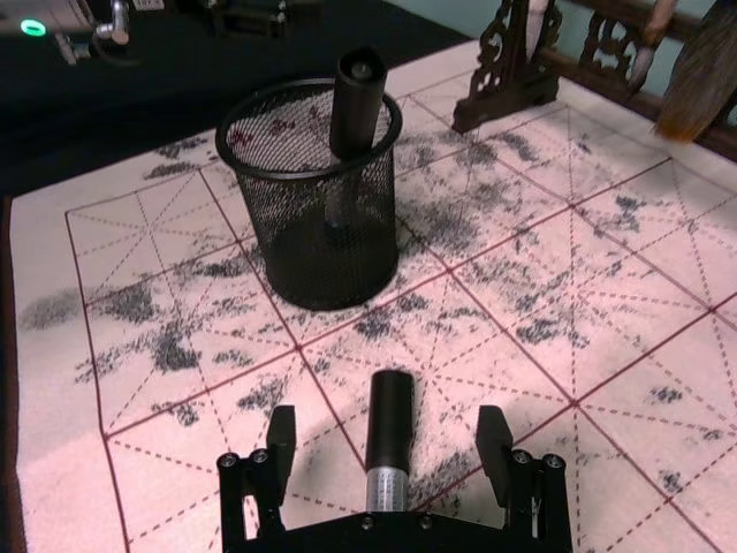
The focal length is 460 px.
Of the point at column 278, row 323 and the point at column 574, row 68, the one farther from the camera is the point at column 574, row 68.
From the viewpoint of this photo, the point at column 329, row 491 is 19.6 cm away.
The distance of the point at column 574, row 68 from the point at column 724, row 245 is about 15.0 cm.
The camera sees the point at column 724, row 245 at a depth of 27.0 cm.
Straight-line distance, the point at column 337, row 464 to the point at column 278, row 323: 8.8 cm.
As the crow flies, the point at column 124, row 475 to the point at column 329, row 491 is 9.5 cm.
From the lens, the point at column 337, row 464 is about 20.3 cm away.
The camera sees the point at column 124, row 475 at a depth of 20.6 cm.
